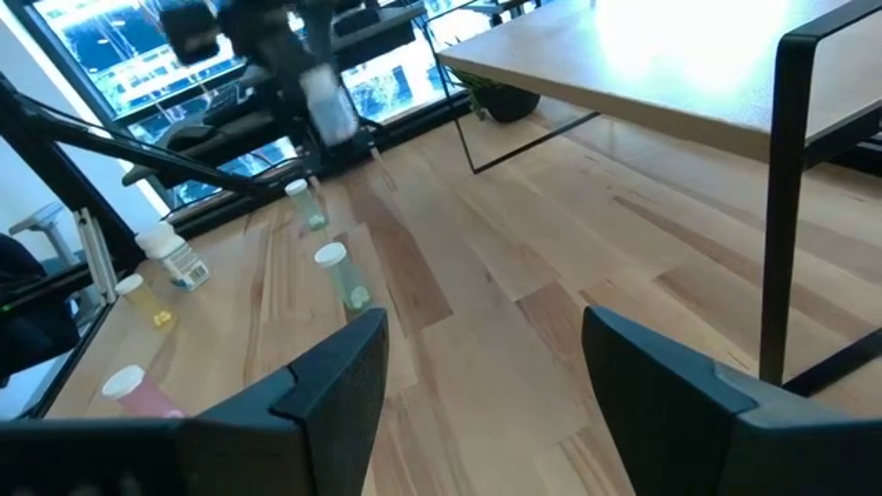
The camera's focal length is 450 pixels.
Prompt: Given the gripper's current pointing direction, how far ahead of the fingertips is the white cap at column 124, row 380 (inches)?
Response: 6.9

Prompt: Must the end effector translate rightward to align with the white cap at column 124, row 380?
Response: no

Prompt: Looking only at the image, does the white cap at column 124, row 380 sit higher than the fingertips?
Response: no

